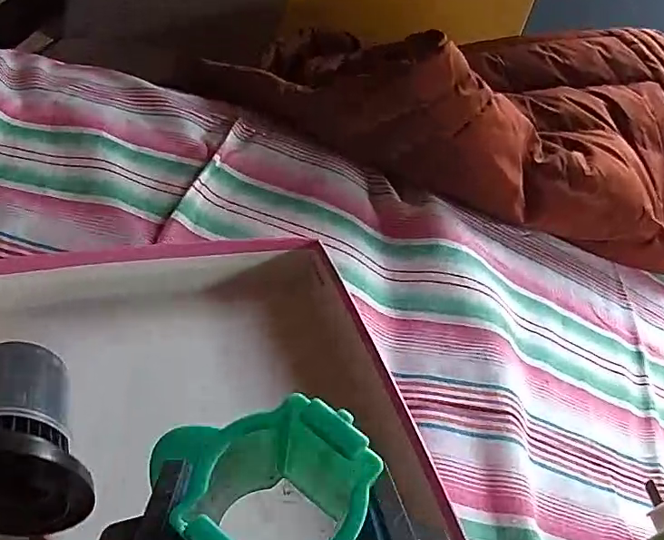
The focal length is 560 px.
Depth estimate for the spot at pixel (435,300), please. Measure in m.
0.334
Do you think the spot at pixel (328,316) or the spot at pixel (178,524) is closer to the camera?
spot at pixel (178,524)
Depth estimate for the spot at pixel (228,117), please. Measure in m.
0.405
